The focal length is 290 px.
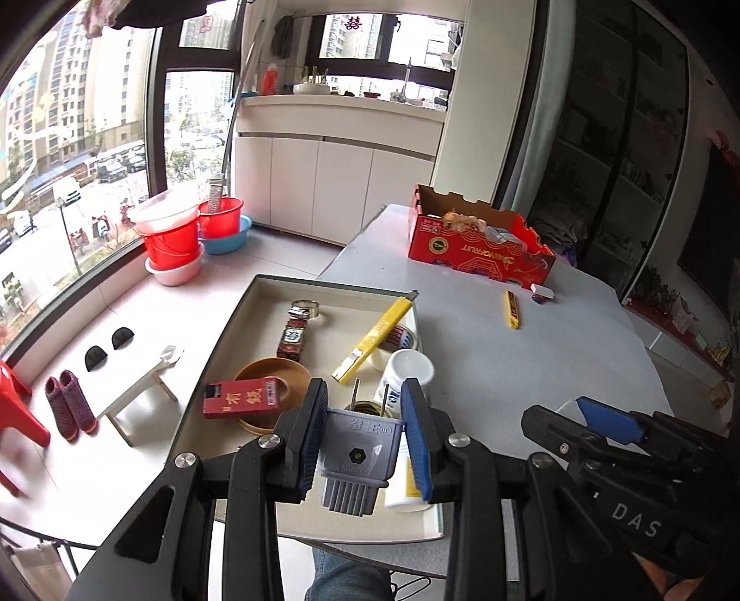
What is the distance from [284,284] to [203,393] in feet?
0.595

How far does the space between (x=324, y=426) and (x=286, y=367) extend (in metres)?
0.178

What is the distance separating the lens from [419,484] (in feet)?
0.240

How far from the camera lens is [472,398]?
294 millimetres

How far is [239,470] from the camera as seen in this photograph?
63 mm

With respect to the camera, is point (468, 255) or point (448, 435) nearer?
point (448, 435)

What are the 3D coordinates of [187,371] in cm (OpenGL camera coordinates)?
(-62.0, -19.5, -85.1)

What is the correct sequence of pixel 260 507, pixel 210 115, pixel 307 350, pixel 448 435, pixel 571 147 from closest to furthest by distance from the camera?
pixel 260 507 → pixel 448 435 → pixel 307 350 → pixel 571 147 → pixel 210 115

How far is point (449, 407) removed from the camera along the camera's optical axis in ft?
0.919

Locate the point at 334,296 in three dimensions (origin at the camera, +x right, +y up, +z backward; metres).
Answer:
(-0.037, 0.025, -0.363)

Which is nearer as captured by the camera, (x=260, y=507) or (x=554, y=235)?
(x=260, y=507)

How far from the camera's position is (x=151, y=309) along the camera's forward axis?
1032 mm

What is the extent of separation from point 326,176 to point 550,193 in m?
1.181

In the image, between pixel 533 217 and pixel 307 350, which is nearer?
pixel 307 350

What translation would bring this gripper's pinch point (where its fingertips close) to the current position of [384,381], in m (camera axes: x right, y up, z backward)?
(0.018, -0.020, -0.103)

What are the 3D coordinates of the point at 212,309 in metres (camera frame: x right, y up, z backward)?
(-0.646, 0.026, -1.096)

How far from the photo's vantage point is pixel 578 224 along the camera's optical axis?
99.9cm

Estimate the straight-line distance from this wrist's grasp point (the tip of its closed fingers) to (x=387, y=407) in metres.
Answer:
0.111

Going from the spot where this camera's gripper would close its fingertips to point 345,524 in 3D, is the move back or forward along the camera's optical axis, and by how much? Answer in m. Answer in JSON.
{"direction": "forward", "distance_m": 0.045}

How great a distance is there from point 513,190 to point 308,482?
115.1 cm

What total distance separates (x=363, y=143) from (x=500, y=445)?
1.316 meters

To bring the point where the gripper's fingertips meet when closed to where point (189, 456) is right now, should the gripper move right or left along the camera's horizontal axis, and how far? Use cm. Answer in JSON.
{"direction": "left", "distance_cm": 5.2}

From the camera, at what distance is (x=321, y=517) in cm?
17.7

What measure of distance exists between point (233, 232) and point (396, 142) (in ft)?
3.175

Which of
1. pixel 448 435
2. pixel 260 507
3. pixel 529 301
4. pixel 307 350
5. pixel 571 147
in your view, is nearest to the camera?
pixel 260 507

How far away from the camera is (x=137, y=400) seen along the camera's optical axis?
0.709 m

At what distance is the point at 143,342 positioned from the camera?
0.669 metres
